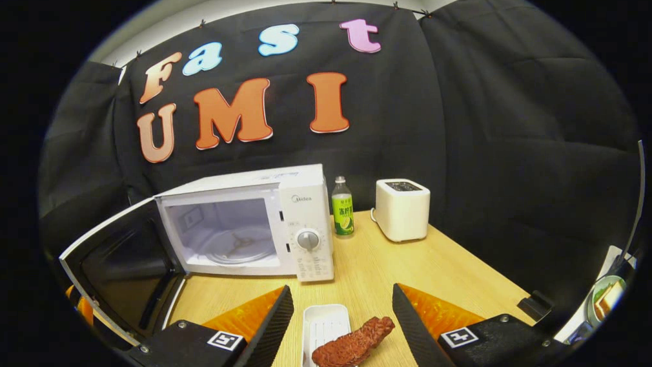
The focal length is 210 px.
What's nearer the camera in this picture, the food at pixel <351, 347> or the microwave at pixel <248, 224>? the food
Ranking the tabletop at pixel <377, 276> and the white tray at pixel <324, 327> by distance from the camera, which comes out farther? the tabletop
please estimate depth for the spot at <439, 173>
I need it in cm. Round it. 83 cm
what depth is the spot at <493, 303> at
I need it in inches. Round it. 8 in
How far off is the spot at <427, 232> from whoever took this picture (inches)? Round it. 21 in
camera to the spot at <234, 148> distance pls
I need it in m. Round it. 0.76 m
